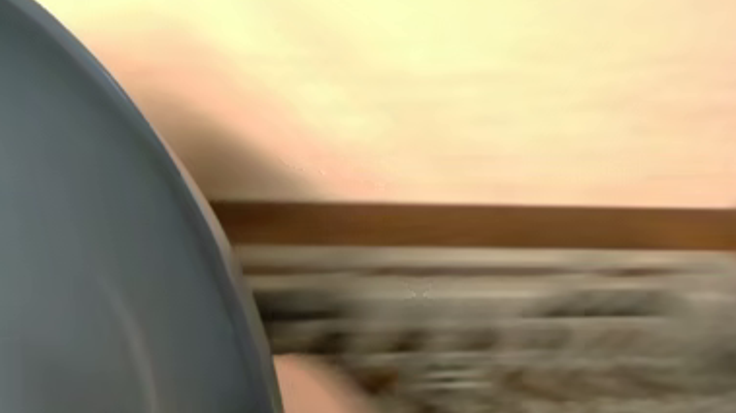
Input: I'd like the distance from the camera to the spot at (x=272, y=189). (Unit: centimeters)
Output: approx. 53.9 cm
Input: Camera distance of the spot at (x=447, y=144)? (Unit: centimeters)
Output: approx. 53.8 cm
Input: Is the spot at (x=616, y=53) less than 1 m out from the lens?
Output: yes
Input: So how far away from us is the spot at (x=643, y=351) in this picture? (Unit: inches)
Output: approx. 20.7 in
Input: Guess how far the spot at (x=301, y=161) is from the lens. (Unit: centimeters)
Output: approx. 51.9 cm
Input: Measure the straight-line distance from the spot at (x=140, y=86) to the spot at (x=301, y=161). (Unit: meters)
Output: approx. 0.148 m
